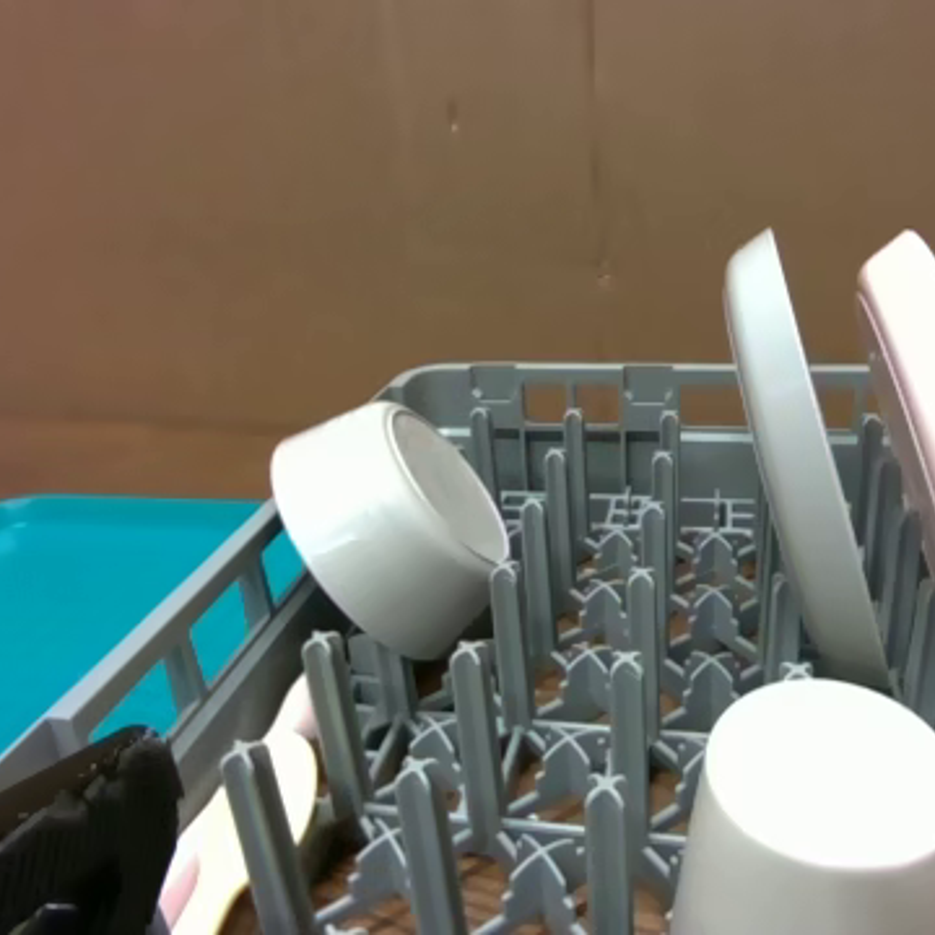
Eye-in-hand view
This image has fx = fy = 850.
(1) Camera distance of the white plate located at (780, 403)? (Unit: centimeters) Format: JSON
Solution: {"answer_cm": 26.0}
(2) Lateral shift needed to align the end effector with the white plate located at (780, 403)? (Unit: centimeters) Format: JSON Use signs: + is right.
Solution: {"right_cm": 6.4}
